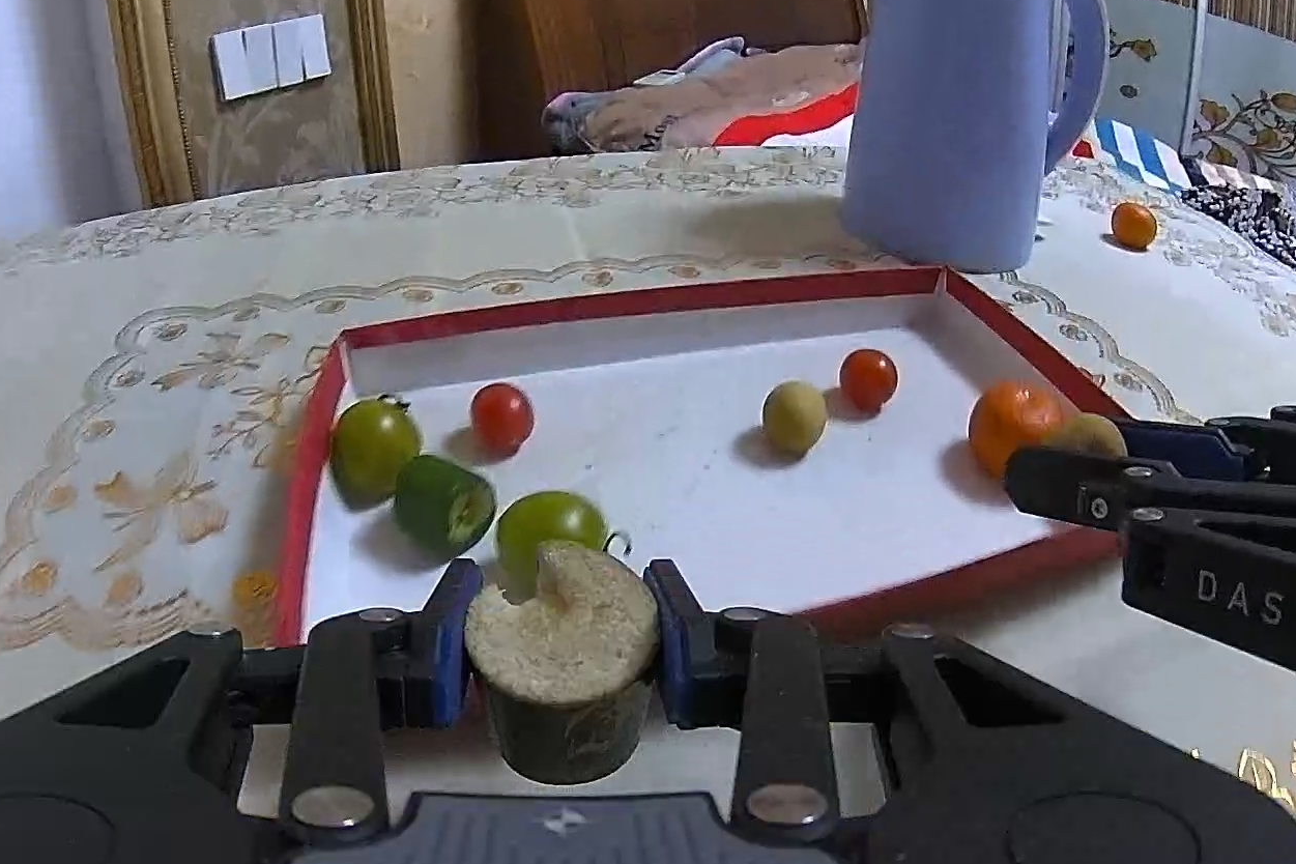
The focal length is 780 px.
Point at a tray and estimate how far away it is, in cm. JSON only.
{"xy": [646, 387], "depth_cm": 34.9}
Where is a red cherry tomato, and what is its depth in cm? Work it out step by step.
Pixel: (502, 415)
Edges: (477, 392), (524, 440)
Size in the image = sqrt((524 - 477)^2 + (440 - 392)^2) = 67 px
Physical size ≈ 2.7 cm
Depth = focal length * physical size / size in the image = 780 * 2.7 / 67 = 31.4 cm
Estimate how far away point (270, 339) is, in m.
0.408
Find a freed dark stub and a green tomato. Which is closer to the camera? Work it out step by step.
Freed dark stub: at (566, 659), depth ≈ 11.4 cm
Green tomato: at (375, 438), depth ≈ 27.7 cm
Comparison: 11.4 < 27.7
Closer to the camera: freed dark stub
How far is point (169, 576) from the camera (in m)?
0.254
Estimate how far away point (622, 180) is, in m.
0.621
